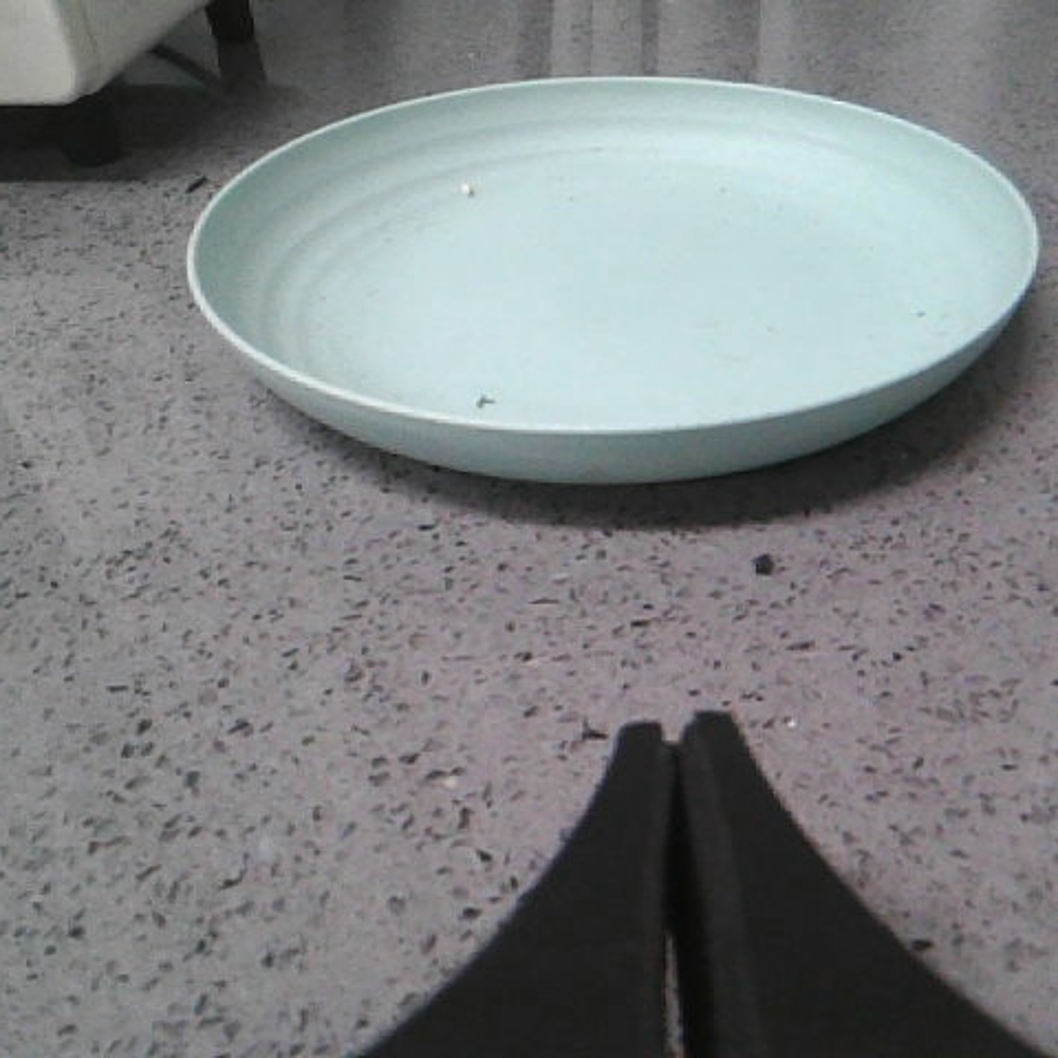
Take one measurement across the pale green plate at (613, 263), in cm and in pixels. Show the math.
True size: about 18.2 cm
Opposite edges: (188, 281), (1032, 281)
Apparent size = 1032 - 188 = 844 px
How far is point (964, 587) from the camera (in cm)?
19.9
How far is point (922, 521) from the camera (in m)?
0.213
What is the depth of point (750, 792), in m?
0.095
